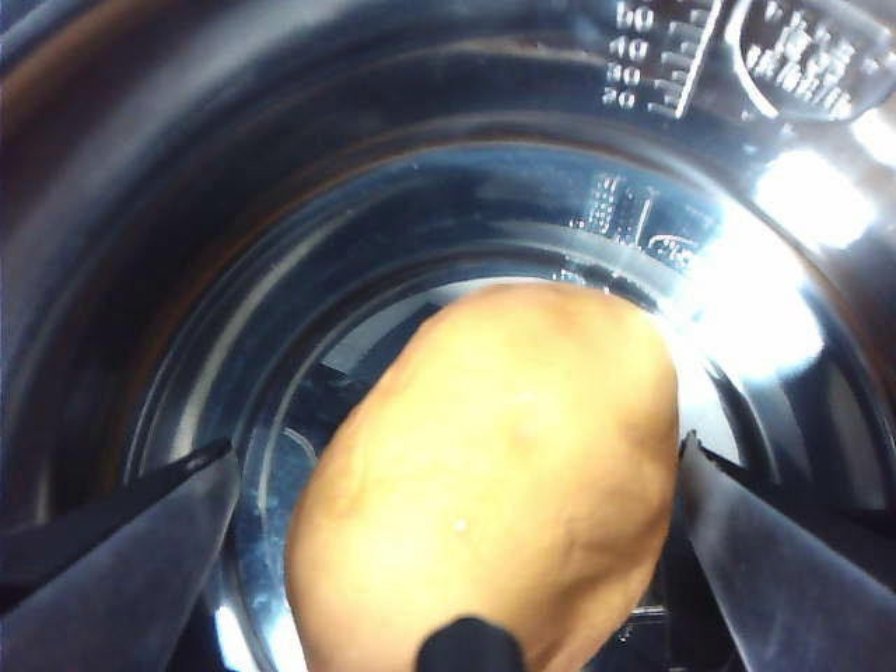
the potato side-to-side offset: 0.5 centimeters right
